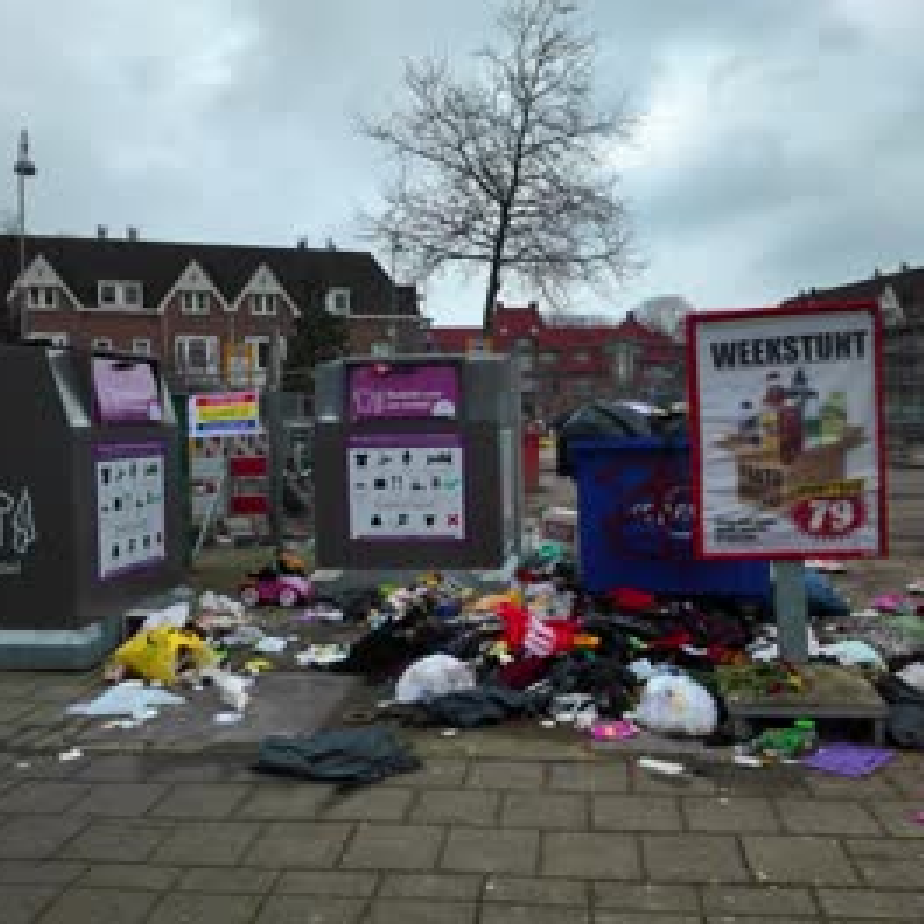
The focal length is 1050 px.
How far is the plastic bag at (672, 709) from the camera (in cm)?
484.0
